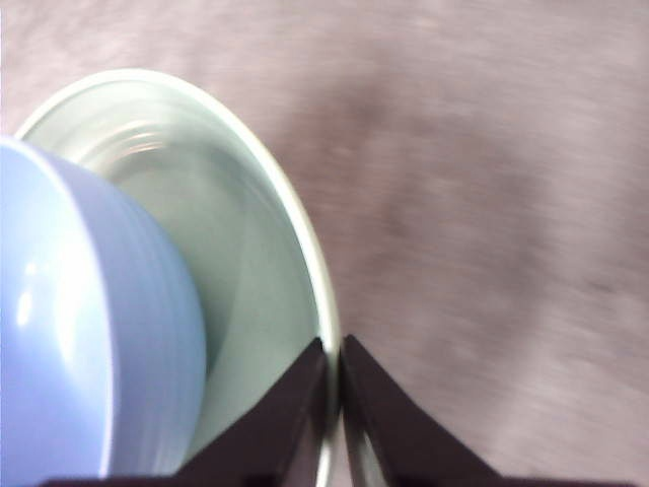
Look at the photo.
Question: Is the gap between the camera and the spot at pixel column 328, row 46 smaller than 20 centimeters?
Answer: No.

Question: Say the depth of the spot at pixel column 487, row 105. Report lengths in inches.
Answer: About 9.1 inches.

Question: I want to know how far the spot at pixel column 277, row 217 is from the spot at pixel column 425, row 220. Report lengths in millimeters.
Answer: About 105 millimeters.

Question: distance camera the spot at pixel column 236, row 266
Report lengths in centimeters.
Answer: About 16.3 centimeters.

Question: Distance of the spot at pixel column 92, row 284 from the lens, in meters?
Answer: About 0.178 meters.

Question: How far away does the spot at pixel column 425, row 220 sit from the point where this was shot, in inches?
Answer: About 9.1 inches.

